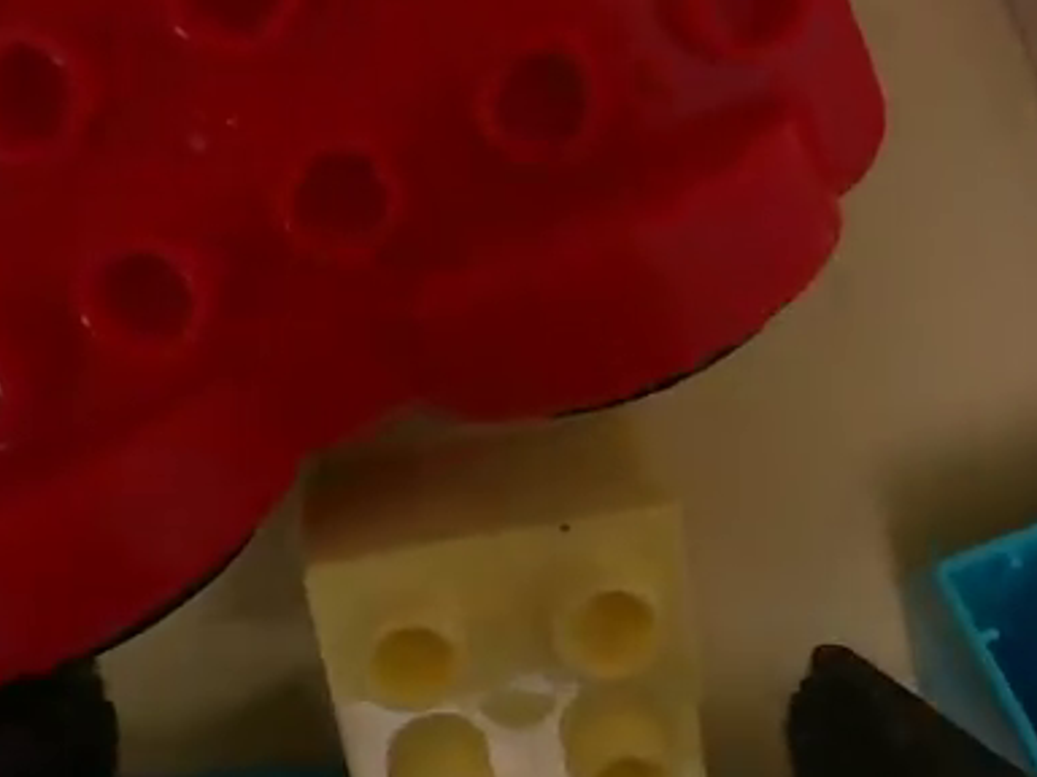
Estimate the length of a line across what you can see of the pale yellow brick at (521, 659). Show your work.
Actual span ~ 3.2 cm
Edge pixels: (327, 684), (689, 639)
Apparent span = sqrt((689 - 327)**2 + (684 - 639)**2) = 365 px
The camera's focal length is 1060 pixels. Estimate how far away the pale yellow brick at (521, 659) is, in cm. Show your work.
Depth = focal length * actual span / apparent span = 1060 * 3.2 / 365 = 9.3 cm
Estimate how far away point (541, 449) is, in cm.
10.1
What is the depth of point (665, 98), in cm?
7.6
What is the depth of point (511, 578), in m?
0.090
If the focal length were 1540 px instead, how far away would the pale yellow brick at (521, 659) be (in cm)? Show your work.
Depth = focal length * actual span / apparent span = 1540 * 3.2 / 365 = 13.5 cm
